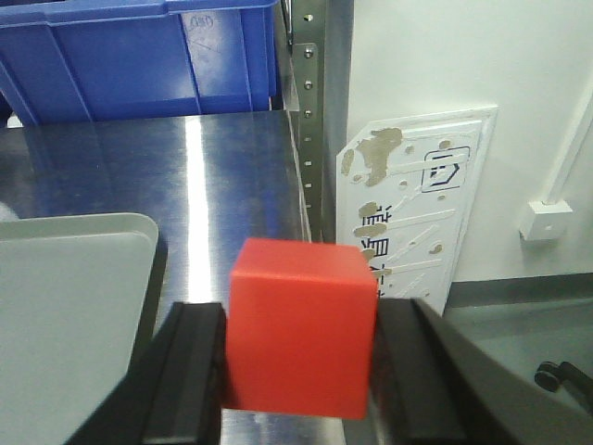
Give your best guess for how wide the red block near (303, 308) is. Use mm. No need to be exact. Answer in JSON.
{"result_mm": 32}
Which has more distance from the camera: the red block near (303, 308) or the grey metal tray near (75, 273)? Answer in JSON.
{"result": "grey metal tray"}
